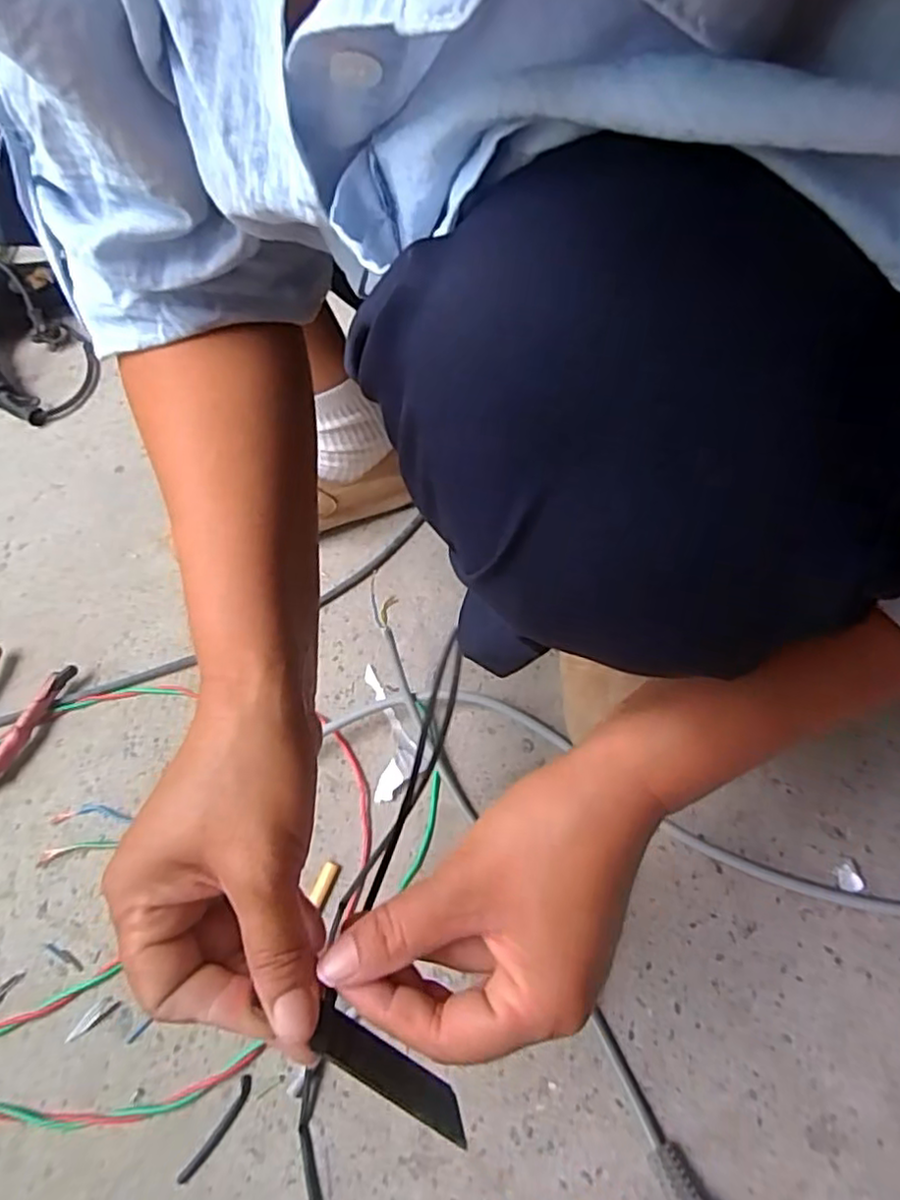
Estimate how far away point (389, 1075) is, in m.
0.235
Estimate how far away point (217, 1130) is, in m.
0.358
